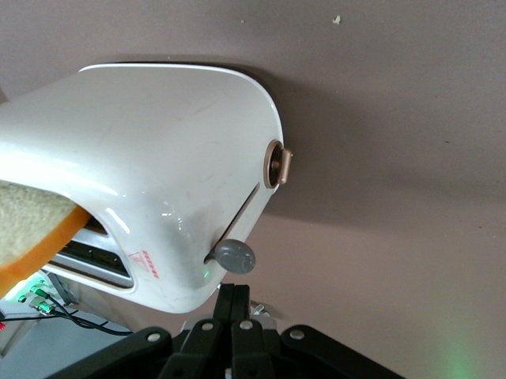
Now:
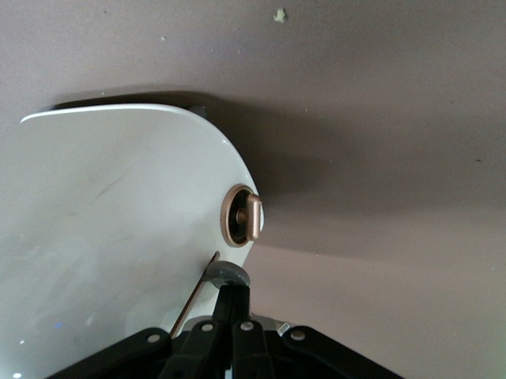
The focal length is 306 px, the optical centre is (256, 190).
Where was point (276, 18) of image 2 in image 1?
[334, 21]
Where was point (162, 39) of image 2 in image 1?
[241, 21]
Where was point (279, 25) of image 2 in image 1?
[334, 26]
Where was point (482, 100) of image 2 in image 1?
[455, 97]
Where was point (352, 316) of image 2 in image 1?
[327, 290]
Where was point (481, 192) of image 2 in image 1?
[446, 167]
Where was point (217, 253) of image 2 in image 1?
[259, 184]
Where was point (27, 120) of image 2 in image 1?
[90, 69]
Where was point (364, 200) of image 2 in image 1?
[362, 171]
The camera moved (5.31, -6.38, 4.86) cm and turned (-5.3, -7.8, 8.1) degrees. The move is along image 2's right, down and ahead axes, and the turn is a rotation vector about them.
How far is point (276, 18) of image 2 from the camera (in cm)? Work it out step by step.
In image 1: (334, 21)
Lens distortion: small
Corrected for the turn = (334, 21) rotated by (5.3, 7.8, -8.1) degrees = (357, -40)
Disparity in x = 357 - 276 = 81 px
Pixels from centre = 357 - 256 = 101 px
Depth = (focal length * move right - pixels from centre * move ahead) / disparity = (306 * 5.31 - 101 * 4.86) / 81 = (1624.86 - 490.86) / 81 = 1134 / 81 = 14.0 cm
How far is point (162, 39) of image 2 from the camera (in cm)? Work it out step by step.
In image 1: (241, 21)
Lens distortion: small
Corrected for the turn = (241, 21) rotated by (5.3, 7.8, -8.1) degrees = (256, -16)
Disparity in x = 256 - 162 = 94 px
Pixels from centre = 256 - 256 = 0 px
Depth = (focal length * move right - pixels from centre * move ahead) / disparity = (306 * 5.31 - 0 * 4.86) / 94 = (1624.86 - 0) / 94 = 1624.86 / 94 = 17.3 cm
